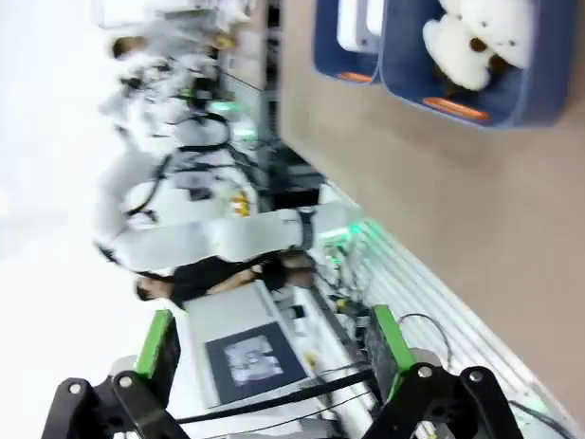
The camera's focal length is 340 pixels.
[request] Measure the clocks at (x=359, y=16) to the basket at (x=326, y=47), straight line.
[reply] 0.109 meters
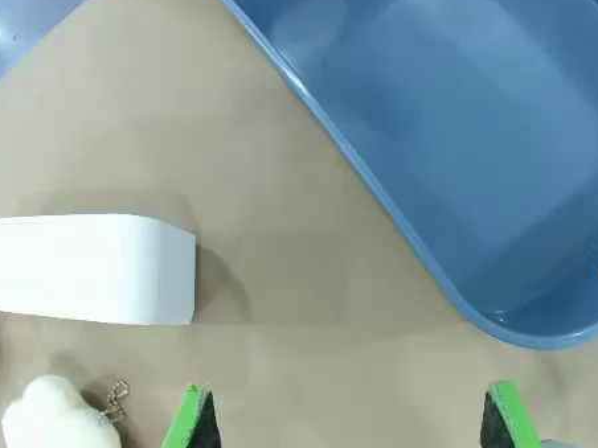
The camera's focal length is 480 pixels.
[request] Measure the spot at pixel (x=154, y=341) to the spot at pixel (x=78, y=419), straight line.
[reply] 0.062 meters
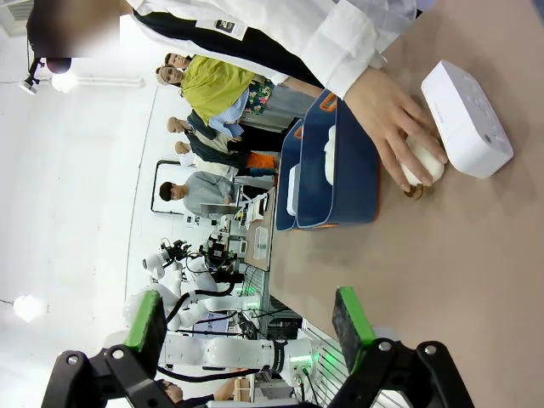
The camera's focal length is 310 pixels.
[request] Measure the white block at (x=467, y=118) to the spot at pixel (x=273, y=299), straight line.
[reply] 2.080 meters
